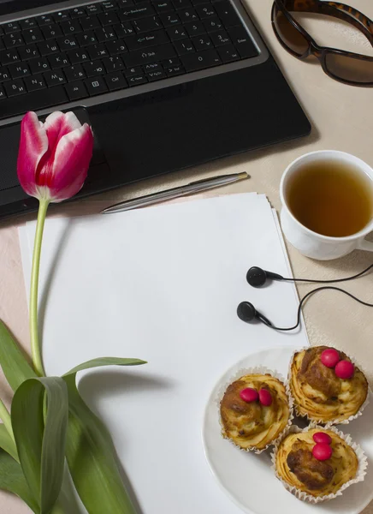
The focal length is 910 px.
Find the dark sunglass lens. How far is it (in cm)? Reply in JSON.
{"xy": [289, 33], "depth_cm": 86.2}
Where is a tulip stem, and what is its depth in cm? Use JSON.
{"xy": [35, 289], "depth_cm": 73.1}
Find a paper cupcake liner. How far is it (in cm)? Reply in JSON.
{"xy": [344, 487], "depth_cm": 66.8}
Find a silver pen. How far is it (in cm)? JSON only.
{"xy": [177, 192], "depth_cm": 79.0}
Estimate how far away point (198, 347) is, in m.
0.74
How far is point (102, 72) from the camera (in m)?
0.80
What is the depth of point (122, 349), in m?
0.74
